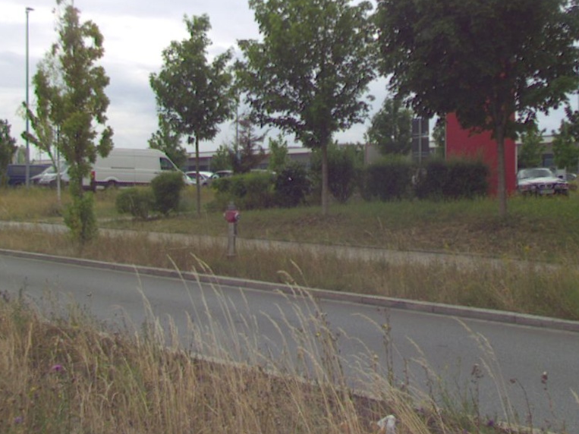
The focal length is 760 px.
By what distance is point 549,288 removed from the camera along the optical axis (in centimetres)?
932

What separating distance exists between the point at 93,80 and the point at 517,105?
9520 millimetres

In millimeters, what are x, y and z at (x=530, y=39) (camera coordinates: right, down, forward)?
(5082, -3647, 15862)

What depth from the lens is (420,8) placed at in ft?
51.1

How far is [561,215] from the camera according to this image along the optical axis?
18.1 meters

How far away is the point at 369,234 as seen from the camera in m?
18.9

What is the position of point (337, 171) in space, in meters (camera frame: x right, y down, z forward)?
(1.65, -1.57, 26.54)

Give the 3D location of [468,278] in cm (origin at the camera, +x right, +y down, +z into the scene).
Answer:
(241, 80, 1036)

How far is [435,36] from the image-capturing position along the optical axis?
15648 mm

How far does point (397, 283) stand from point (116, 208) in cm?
1996

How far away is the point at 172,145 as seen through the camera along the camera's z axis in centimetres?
5896

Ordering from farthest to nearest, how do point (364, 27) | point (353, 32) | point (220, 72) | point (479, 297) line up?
point (220, 72)
point (364, 27)
point (353, 32)
point (479, 297)

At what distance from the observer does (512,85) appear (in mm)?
17080

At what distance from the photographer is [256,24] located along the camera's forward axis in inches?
797

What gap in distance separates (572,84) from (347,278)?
754 cm

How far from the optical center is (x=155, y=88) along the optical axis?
23.5m

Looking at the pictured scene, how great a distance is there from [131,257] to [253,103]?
802 cm

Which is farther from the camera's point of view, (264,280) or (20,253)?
(20,253)

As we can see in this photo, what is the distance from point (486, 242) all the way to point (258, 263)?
6.42 m

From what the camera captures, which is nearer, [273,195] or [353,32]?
[353,32]

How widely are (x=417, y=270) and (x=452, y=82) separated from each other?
284 inches

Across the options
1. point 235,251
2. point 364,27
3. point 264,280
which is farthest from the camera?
point 364,27

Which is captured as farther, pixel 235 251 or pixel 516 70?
pixel 516 70
